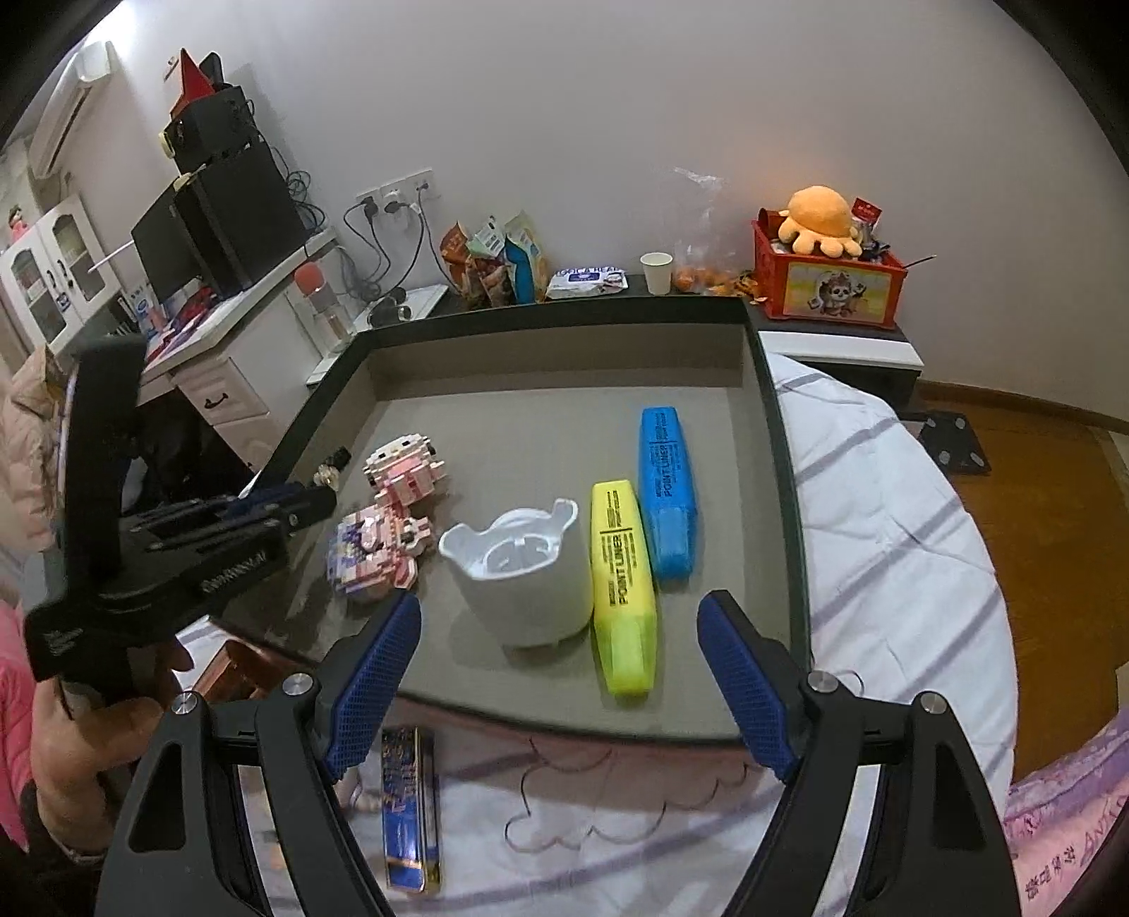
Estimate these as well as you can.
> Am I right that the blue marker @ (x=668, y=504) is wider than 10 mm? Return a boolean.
True
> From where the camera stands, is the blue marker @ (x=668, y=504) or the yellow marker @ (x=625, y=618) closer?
The yellow marker.
